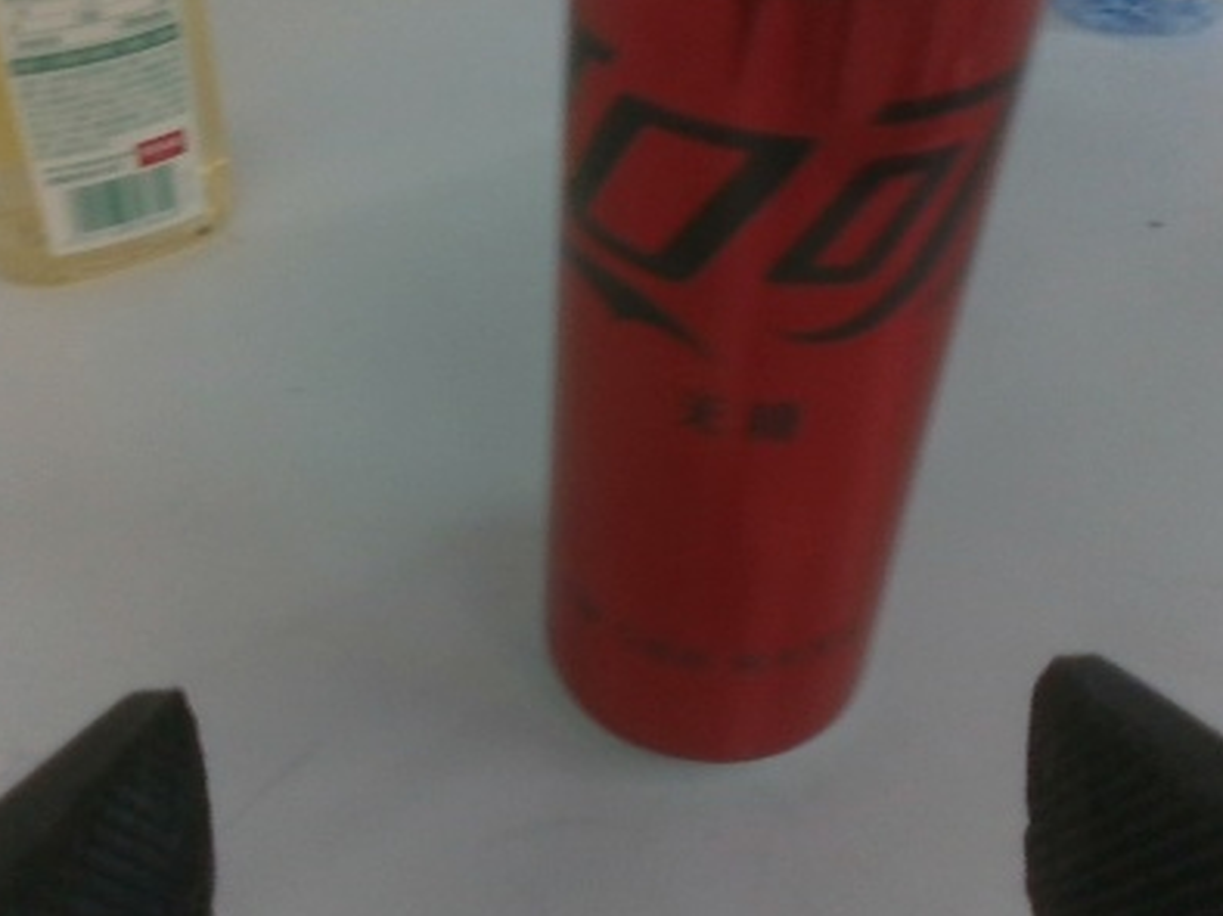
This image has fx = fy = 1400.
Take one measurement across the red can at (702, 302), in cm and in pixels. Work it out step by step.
True size ~ 5.3 cm
Edges: (563, 297), (954, 313)
Apparent size = sqrt((954 - 563)**2 + (313 - 297)**2) = 391 px
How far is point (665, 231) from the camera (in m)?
0.169
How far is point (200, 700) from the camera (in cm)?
23.5
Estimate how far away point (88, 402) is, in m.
0.297
